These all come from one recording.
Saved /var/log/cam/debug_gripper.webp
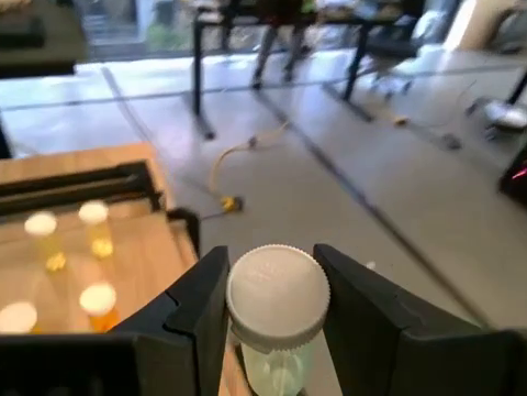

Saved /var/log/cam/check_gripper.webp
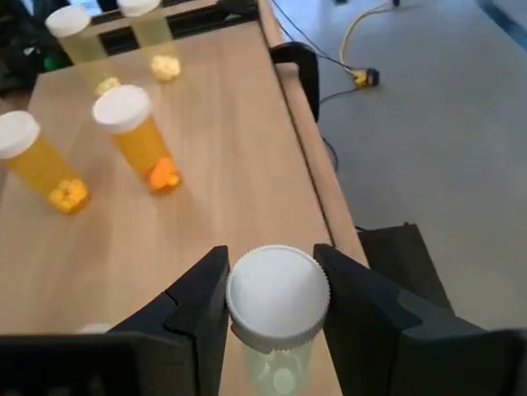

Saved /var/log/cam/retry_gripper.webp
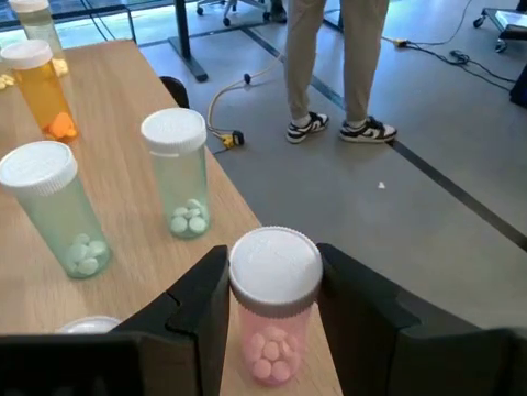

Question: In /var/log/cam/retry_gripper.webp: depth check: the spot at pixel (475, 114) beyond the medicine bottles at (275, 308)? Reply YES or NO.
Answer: YES.

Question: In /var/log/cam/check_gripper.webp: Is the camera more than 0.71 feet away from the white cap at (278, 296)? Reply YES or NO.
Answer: NO.

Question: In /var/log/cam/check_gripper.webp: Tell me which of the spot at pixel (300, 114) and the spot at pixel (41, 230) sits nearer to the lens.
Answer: The spot at pixel (300, 114) and the spot at pixel (41, 230) differ in depth, and the closer of them is the spot at pixel (41, 230).

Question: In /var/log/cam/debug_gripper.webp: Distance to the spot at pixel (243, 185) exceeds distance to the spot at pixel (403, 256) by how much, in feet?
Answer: Relative to the spot at pixel (403, 256), the spot at pixel (243, 185) is further back by 1.0 feet.

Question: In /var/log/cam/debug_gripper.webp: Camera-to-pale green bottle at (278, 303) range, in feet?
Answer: The z-distance from the camera to the pale green bottle at (278, 303) is 0.3 feet.

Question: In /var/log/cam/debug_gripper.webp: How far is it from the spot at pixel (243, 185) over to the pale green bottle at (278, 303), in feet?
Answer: The spot at pixel (243, 185) and the pale green bottle at (278, 303) sit about 6.7 feet from each other.

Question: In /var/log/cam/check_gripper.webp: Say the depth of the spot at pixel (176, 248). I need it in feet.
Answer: The camera's distance to the spot at pixel (176, 248) comes out to 0.6 feet.

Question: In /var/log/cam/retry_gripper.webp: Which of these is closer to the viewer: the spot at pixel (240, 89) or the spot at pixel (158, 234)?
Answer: Of the two, the spot at pixel (240, 89) and the spot at pixel (158, 234), the one nearest the camera is the spot at pixel (158, 234).

